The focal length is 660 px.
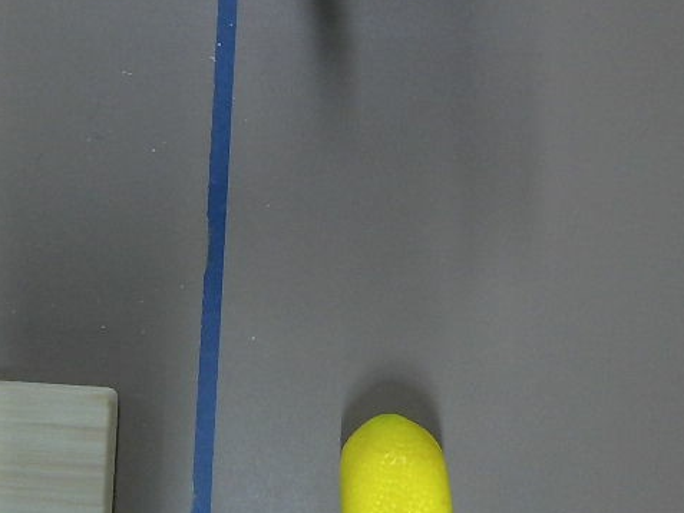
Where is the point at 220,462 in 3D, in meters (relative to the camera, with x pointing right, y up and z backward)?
(-0.063, -0.107, -0.343)

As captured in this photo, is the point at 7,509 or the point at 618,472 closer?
the point at 7,509

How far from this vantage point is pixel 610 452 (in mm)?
352

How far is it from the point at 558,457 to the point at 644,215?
13.5 centimetres

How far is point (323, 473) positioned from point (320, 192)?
0.480 ft

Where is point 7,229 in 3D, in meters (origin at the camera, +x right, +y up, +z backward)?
(-0.174, 0.014, -0.339)

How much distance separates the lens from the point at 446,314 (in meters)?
0.35

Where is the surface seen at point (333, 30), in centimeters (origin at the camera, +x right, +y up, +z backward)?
(-0.5, 11.8, -34.7)

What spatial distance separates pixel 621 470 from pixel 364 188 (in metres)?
0.20

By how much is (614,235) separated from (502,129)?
81mm

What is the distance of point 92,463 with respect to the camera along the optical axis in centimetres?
33.0

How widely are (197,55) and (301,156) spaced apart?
7.6cm

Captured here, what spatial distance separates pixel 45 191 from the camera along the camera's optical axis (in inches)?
13.39

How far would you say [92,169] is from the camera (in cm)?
34.1

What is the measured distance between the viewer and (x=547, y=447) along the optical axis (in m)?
0.35

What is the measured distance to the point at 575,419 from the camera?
1.153ft

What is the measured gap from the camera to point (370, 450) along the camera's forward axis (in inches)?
12.37

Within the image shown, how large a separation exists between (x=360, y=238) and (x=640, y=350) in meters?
0.16

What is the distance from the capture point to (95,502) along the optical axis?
33.0 cm
